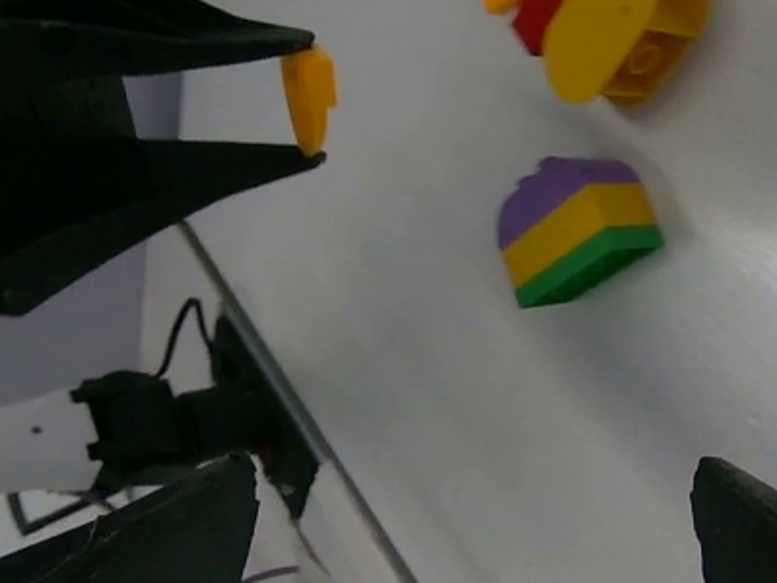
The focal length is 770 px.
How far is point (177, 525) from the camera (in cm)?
11.4
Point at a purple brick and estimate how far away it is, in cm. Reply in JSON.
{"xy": [558, 177], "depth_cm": 31.4}
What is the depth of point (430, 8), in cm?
40.6
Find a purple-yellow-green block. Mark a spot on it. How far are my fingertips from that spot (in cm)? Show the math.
Where the fingertips would meet: pixel (471, 471), depth ~ 14.9 cm
Purple-yellow-green block: pixel (575, 224), depth ~ 31.0 cm
Ahead = object depth - fingertip depth = 31.0 - 14.9 = 16.1 cm
Right of the fingertips ~ 3.6 cm
Down from the fingertips ~ -8.0 cm
Straight-line distance = sqrt(ahead**2 + right**2 + down**2) = sqrt(16.1**2 + 3.6**2 + (-8.0)**2) = 18.3 cm
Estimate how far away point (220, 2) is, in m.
0.609
